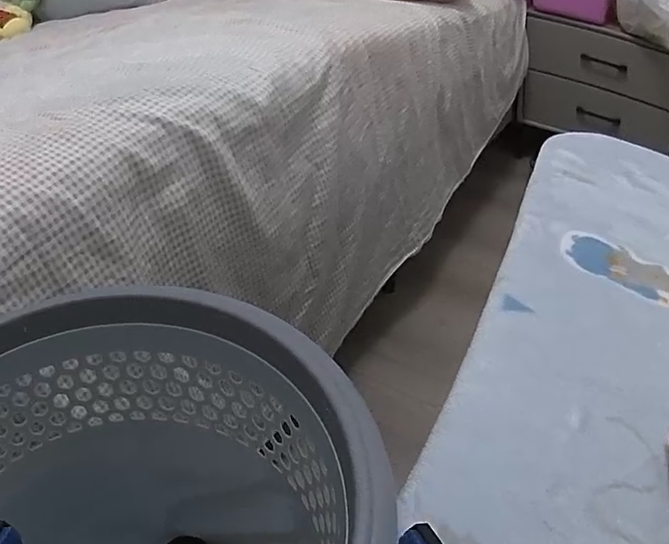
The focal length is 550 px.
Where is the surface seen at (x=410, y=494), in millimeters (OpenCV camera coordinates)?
(31, 82, 194)

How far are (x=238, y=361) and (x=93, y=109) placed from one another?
0.27 m

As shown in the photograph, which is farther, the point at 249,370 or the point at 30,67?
the point at 30,67

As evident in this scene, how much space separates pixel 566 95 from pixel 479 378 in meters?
1.39

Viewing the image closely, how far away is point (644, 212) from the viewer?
0.39 meters

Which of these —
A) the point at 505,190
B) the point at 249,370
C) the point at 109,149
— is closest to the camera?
the point at 249,370

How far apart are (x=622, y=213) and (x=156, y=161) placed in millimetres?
361

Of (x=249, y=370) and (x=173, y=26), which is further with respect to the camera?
(x=173, y=26)

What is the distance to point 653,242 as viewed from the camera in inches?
13.86

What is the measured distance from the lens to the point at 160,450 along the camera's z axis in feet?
1.04

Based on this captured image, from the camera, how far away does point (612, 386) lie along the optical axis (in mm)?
240

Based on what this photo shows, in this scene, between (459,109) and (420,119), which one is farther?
(459,109)

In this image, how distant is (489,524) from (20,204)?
0.33m

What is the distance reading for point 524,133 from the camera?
1565mm

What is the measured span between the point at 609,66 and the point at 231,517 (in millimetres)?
1435

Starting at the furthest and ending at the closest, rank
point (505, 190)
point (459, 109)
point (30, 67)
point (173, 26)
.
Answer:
point (505, 190) > point (459, 109) > point (173, 26) > point (30, 67)

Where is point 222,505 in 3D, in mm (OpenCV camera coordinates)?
(-71, 153, 330)

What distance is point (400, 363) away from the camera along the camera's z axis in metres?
0.86

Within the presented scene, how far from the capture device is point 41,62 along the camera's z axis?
2.181 ft

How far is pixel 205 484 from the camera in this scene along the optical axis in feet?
1.07

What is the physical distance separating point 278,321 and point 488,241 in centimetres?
98.9

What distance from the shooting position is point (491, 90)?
43.64 inches

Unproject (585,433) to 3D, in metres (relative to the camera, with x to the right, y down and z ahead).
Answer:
(0.114, 0.064, 0.217)
